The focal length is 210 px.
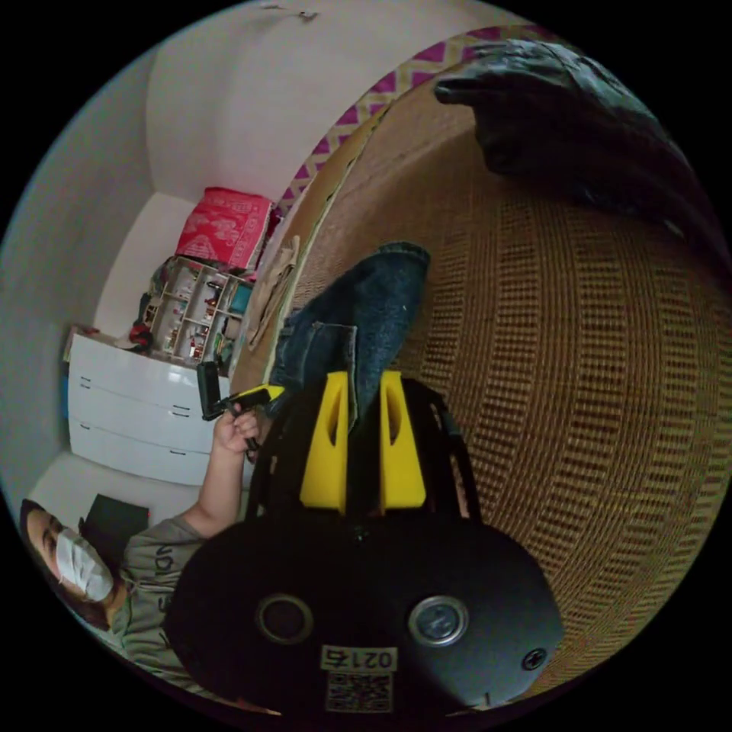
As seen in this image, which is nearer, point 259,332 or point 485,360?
point 485,360

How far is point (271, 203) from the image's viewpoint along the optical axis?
2.06 meters

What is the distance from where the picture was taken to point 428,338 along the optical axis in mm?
237

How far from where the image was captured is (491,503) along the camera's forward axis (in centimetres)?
14.0

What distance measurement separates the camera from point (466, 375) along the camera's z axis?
191 mm

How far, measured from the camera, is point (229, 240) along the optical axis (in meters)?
2.04

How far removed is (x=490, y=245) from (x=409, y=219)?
0.622 ft

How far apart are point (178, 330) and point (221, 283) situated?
87.5cm

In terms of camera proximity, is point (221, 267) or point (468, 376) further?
point (221, 267)

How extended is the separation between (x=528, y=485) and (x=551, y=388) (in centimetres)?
7.4

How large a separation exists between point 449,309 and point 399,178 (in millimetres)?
422

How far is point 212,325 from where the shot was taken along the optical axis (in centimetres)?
250.3

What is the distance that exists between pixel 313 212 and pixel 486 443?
122.6 cm

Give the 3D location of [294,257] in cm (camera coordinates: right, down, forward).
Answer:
(-27.3, -43.0, 72.5)

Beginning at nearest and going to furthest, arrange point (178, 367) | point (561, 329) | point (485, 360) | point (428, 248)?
point (561, 329), point (485, 360), point (428, 248), point (178, 367)

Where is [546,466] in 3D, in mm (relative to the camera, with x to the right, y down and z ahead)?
(129, 67, 117)

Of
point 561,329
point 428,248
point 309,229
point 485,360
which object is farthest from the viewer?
point 309,229

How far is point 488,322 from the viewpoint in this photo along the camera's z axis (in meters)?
0.18

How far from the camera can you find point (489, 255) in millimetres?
193

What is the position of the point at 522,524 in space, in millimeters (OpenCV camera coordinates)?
(116, 114, 115)

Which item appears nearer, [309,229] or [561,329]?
[561,329]

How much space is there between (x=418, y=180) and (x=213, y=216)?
2.92 meters

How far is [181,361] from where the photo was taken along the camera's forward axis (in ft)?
7.40
